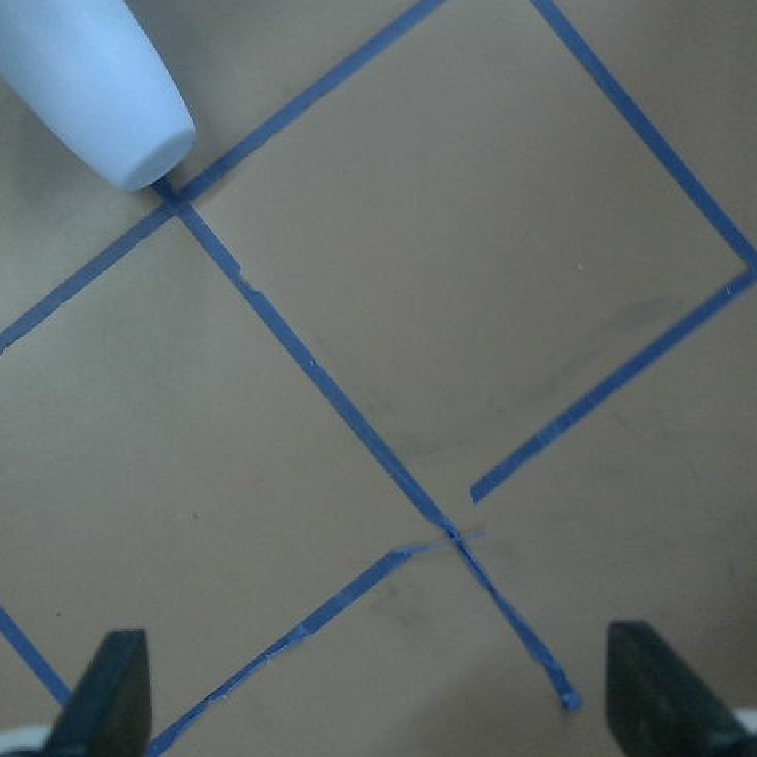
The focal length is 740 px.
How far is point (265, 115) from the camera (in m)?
0.434
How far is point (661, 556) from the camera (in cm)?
43.1
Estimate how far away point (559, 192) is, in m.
0.430
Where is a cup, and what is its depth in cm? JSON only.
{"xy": [71, 50], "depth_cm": 36.6}
